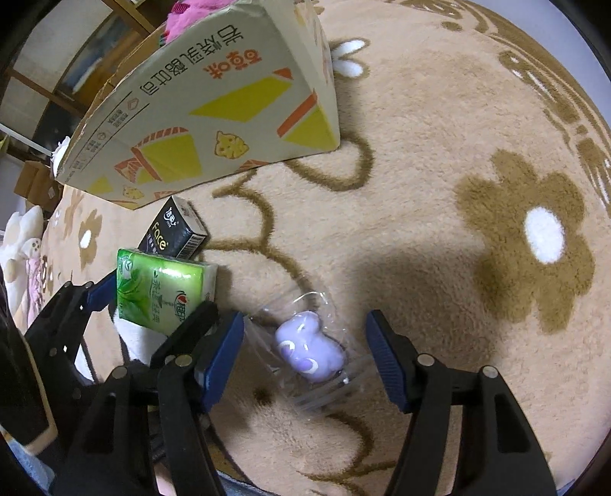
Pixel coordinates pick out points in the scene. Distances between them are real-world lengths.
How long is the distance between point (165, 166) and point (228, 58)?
10.5cm

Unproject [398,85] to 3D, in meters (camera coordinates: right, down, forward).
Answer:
(0.069, -0.124, 0.132)

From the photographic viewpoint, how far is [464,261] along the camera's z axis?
4.09 inches

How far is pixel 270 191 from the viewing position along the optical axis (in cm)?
15.2

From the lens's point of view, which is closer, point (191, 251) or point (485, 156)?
point (485, 156)

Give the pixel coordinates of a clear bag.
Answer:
(309, 350)

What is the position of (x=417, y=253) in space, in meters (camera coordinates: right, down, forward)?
(0.059, 0.000, 0.114)

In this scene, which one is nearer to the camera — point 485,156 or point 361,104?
point 485,156

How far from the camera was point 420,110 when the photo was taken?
124mm

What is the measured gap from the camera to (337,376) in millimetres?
116

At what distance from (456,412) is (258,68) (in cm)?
20.2

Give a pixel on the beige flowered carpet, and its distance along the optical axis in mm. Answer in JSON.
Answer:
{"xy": [458, 152], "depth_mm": 112}

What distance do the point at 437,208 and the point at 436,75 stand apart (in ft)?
0.384

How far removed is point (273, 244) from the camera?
145 mm

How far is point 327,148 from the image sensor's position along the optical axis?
0.448ft

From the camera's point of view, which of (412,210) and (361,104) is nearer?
(412,210)

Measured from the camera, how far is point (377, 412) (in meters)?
0.109

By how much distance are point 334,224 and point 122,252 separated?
144 mm

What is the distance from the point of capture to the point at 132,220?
21.1cm
